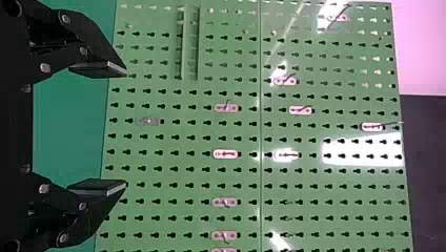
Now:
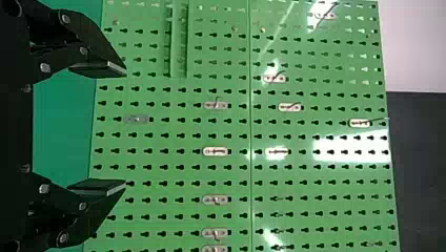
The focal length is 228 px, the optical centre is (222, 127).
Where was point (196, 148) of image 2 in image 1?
[206, 150]
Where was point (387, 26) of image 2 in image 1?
[399, 27]
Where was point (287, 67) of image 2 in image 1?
[298, 70]
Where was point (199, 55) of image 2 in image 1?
[210, 57]
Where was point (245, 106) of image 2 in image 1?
[255, 109]
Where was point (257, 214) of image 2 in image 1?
[266, 217]
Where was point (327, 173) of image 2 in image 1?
[338, 177]
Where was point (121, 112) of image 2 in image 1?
[133, 114]
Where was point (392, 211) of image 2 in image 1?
[406, 217]
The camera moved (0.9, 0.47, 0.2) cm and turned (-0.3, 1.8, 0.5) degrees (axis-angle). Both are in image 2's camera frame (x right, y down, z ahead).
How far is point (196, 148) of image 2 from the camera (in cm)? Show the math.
Match in image 1: (206, 150)
Lens distortion: small
With the camera's turn undone = (206, 150) rotated by (0.3, -1.8, -0.5) degrees = (199, 149)
Parallax in x = 199 − 196 = 3 px, too small to triangulate
Depth by eye ≈ 73.9 cm
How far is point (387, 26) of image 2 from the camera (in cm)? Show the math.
Match in image 1: (399, 27)
Lens distortion: small
With the camera's turn undone = (399, 27) rotated by (0.3, -1.8, -0.5) degrees = (387, 26)
Parallax in x = 387 − 387 = 0 px, too small to triangulate
Depth by eye ≈ 101.6 cm
